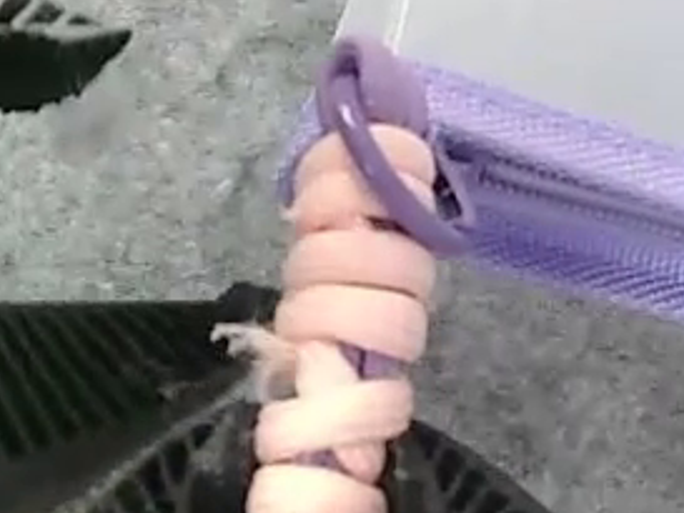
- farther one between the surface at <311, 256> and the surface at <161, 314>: The surface at <161, 314>
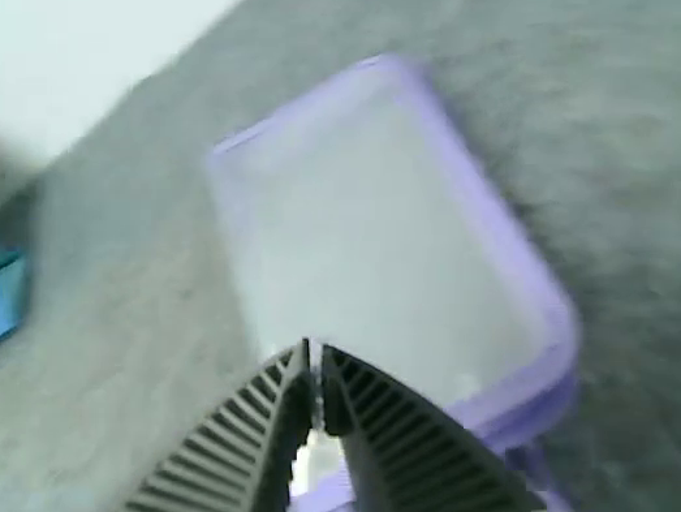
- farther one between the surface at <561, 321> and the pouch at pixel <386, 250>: The pouch at pixel <386, 250>
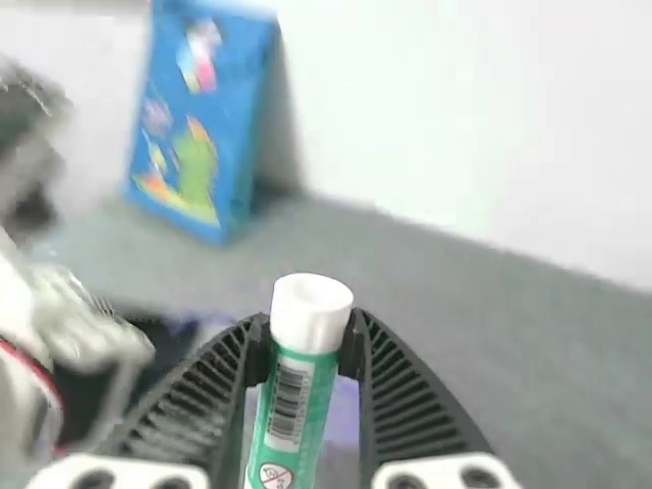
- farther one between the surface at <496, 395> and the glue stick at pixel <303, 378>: The surface at <496, 395>
